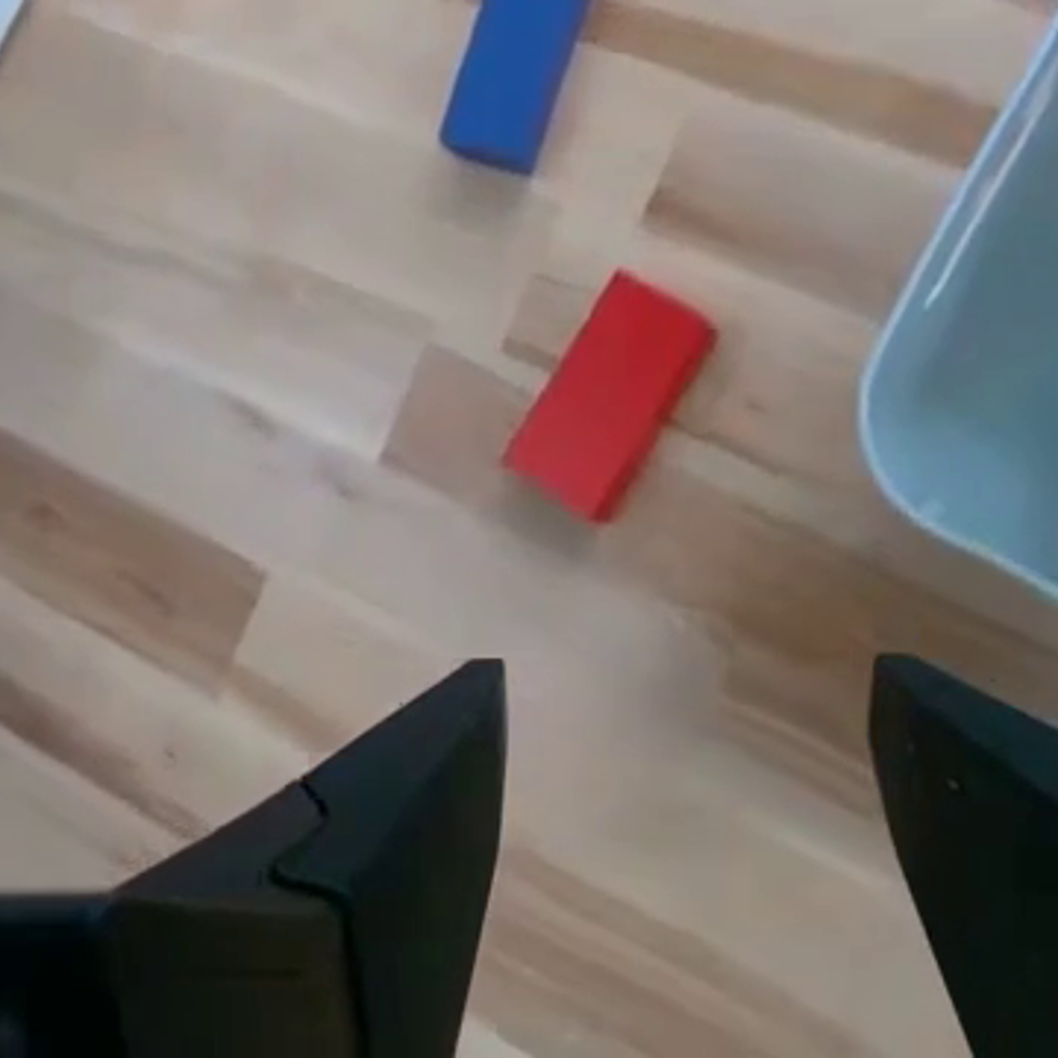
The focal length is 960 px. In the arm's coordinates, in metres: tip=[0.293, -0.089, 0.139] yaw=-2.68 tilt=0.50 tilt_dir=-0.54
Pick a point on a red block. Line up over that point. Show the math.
Red block: pixel (612, 389)
Going straight down, the gripper lands at: (810, 630)
Offset right in the picture ≈ -0.048 m
Offset up in the picture ≈ 0.063 m
Picture right, in the arm's axes = (cos(yaw), sin(yaw)) = (cos(-2.68), sin(-2.68)) = (-0.895, -0.445)
Picture up, in the arm's axes = (-sin(yaw), cos(yaw)) = (0.445, -0.895)
Move = offset right × picture right + offset up × picture up = -0.048 × (-0.895, -0.445) + 0.063 × (0.445, -0.895) = (0.071, -0.035) m
Goal = tip + move = (0.293, -0.089) + (0.071, -0.035) = (0.364, -0.124) m
Distance to move = √(0.071² + (-0.035)²) = 0.079 m
Lined up already (within 0.02 m)? 0.079 ≥ 0.02, so no
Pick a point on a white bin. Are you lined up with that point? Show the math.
White bin: pixel (974, 501)
Going straight down, the gripper lands at: (810, 630)
Offset right in the picture ≈ 0.042 m
Offset up in the picture ≈ 0.034 m
Picture right, in the arm's axes = (cos(yaw), sin(yaw)) = (cos(-2.68), sin(-2.68)) = (-0.895, -0.445)
Picture up, in the arm's axes = (-sin(yaw), cos(yaw)) = (0.445, -0.895)
Move = offset right × picture right + offset up × picture up = 0.042 × (-0.895, -0.445) + 0.034 × (0.445, -0.895) = (-0.022, -0.049) m
Goal = tip + move = (0.293, -0.089) + (-0.022, -0.049) = (0.271, -0.138) m
Distance to move = √((-0.022)² + (-0.049)²) = 0.054 m
Lined up (within 0.02 m)? 0.054 ≥ 0.02, so no
